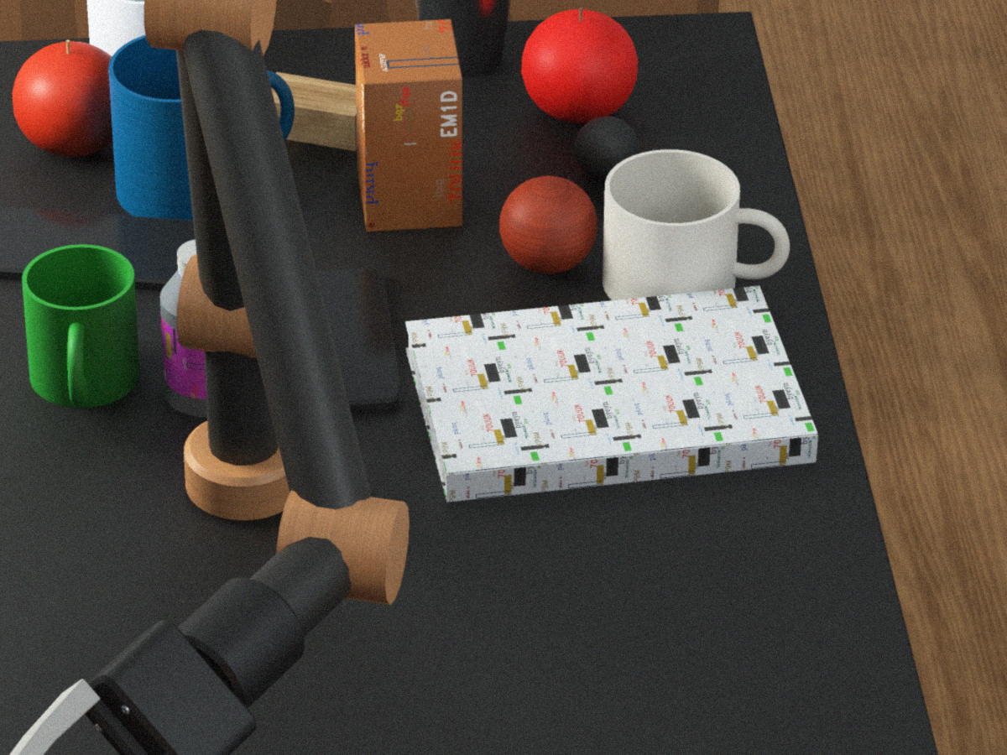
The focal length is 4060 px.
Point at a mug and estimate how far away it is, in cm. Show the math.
Position in the image: (678, 227)
Edges: (604, 228), (765, 212)
Apparent span = sqrt((765 - 604)**2 + (228 - 212)**2) = 162 px
True span ~ 10.8 cm
Depth = focal length * true span / apparent span = 4060 * 10.8 / 162 = 270.7 cm
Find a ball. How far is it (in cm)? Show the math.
Position in the image: (548, 225)
Edges: (499, 224), (597, 224)
Apparent span = 597 - 499 = 98 px
True span ~ 6.6 cm
Depth = focal length * true span / apparent span = 4060 * 6.6 / 98 = 273.4 cm
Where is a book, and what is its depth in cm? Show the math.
Position in the image: (607, 393)
Edges: (423, 412), (793, 372)
Apparent span = sqrt((793 - 423)**2 + (412 - 372)**2) = 372 px
True span ~ 24.5 cm
Depth = focal length * true span / apparent span = 4060 * 24.5 / 372 = 267.4 cm
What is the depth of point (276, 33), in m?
3.018
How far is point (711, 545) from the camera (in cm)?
254.3
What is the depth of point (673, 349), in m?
2.669
